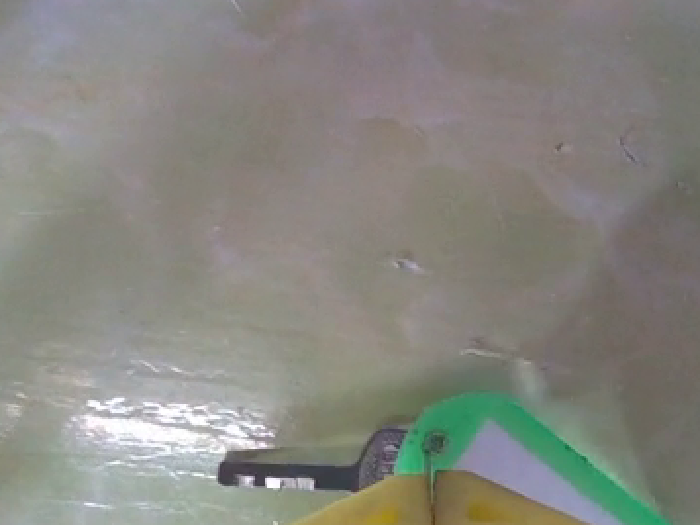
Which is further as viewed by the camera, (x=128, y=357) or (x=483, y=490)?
(x=128, y=357)

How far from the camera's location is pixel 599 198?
10.2cm

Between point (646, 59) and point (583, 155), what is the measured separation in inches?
0.60

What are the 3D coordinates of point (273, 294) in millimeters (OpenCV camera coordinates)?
(-11, 4, 111)

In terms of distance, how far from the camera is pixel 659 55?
0.097 metres

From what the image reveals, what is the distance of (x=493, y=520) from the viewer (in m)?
0.079

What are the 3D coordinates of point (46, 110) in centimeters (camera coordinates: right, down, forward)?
(-4.2, -2.1, 11.0)

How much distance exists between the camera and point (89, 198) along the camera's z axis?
0.366 ft

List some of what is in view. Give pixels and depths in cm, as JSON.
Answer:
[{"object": "green tag", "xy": [548, 465], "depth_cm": 10.6}]

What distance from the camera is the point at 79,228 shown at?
0.369ft

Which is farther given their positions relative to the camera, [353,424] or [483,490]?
[353,424]

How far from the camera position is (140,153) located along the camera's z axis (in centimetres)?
10.9

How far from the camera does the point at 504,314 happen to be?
4.20 inches

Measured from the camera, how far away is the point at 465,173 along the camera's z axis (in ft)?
0.340

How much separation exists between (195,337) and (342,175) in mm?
32

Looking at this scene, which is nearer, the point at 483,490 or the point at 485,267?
the point at 483,490

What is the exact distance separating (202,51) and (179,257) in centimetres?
2.9
